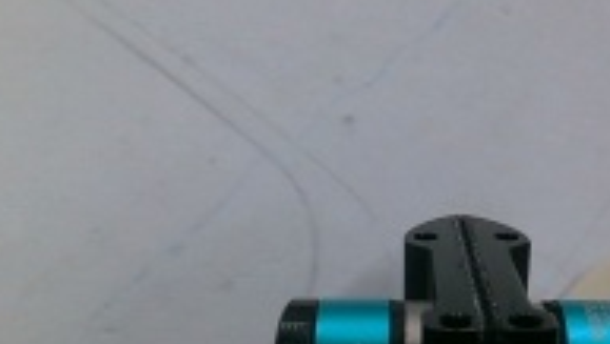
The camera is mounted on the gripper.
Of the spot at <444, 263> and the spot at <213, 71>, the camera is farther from the spot at <213, 71>.
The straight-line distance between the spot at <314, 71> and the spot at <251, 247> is 4 centimeters.
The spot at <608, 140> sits 13 centimeters from the camera.
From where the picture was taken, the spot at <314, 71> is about 14 centimeters away.
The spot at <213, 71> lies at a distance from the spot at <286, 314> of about 7 centimeters.
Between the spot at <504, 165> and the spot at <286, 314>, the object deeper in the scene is the spot at <504, 165>.
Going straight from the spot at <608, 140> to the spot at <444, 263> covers 7 centimeters.
